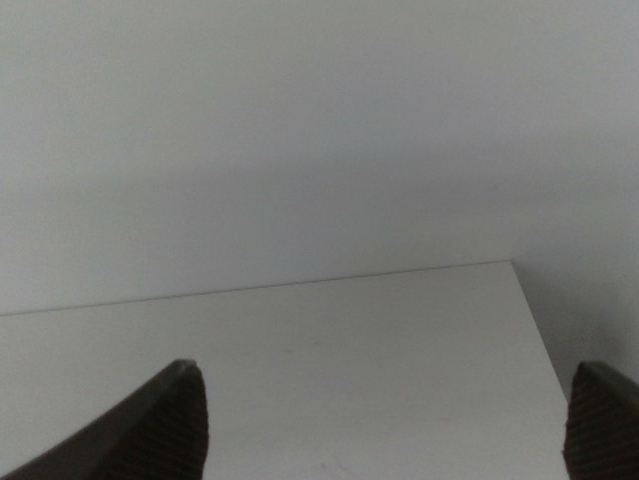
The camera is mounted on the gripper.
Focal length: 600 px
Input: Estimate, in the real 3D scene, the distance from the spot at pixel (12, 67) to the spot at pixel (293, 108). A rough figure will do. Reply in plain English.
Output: Close to 23 cm.
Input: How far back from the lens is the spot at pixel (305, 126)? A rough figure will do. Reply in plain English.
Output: Close to 56 cm.
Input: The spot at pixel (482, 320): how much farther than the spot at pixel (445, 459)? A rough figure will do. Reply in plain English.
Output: It's 11 cm deeper.
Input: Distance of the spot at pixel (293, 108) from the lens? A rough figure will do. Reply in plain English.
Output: The depth is 54 cm.
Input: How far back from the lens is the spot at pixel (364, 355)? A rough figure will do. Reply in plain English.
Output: The camera is 62 cm from the spot at pixel (364, 355).
